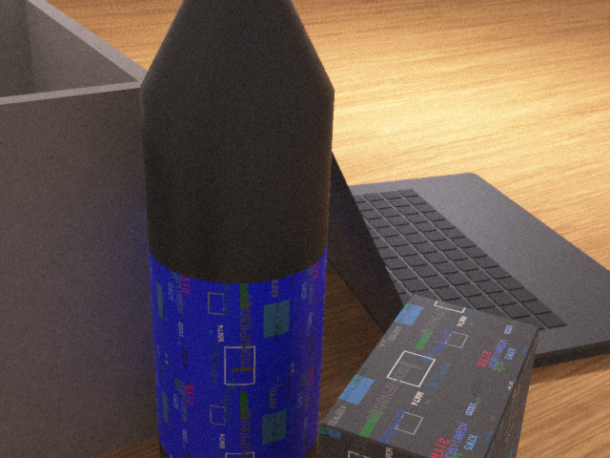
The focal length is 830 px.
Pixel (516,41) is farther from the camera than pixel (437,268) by eight hundred sixteen millimetres.
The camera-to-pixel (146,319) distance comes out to four hundred seventy-two millimetres.
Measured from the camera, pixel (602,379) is five hundred eighty millimetres away.
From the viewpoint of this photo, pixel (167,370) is four hundred eleven millimetres away.
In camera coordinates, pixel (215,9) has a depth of three hundred forty-one millimetres.
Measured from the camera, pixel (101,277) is four hundred forty-six millimetres away.
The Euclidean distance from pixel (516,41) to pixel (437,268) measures nine hundred thirty-seven millimetres.
